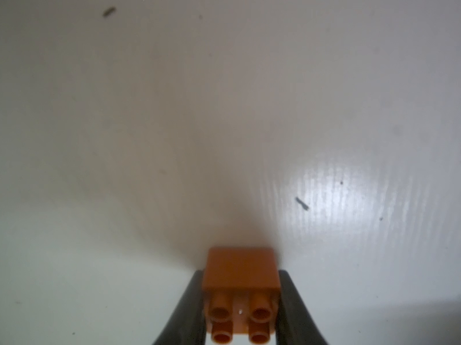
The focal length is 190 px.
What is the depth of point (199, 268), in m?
0.10
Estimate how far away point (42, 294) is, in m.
0.11
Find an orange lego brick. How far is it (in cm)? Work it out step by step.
Position in the image: (241, 284)
Edge pixels: (204, 295), (279, 295)
Span in pixels = 279 - 204 = 75 px
Real span ≈ 3.0 cm
Depth = focal length × real span / span in pixels = 190 × 3.0 / 75 = 7.6 cm
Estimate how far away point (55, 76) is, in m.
0.06
